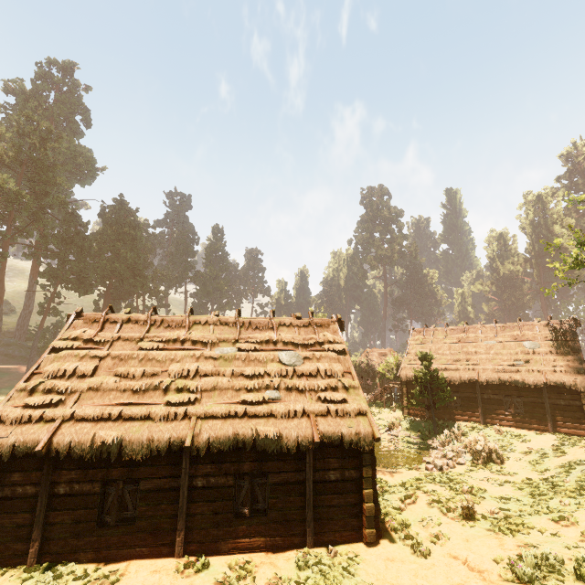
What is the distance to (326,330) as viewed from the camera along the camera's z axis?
567 inches

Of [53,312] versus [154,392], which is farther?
[53,312]

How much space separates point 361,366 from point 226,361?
34.0 metres

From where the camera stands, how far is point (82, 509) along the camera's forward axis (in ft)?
28.7

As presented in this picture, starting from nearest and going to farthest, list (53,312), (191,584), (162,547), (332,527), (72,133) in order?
(191,584), (162,547), (332,527), (53,312), (72,133)

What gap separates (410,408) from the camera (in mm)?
25922

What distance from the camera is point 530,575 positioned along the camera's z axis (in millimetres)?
6746

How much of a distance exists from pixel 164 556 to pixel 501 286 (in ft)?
274

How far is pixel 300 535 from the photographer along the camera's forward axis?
30.9 ft

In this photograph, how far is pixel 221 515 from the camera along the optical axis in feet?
30.3

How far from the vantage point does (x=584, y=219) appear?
67938 mm

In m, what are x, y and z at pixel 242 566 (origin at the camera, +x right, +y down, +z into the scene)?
(-1.41, 7.73, 8.26)

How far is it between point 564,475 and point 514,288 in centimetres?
7212

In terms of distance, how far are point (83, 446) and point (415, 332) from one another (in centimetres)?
2862

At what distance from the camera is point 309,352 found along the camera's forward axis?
12805mm

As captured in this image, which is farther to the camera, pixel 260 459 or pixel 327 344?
pixel 327 344

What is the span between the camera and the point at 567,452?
605 inches

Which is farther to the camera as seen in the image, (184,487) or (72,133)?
(72,133)

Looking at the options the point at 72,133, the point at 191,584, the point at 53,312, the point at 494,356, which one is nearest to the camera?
the point at 191,584

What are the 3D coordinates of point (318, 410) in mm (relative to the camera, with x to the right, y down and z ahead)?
(921, 4186, 10344)

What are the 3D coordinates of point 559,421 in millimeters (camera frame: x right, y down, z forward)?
(17839, 8630, 19516)

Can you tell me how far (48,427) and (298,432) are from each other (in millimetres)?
7736

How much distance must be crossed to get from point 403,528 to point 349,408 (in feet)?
14.3
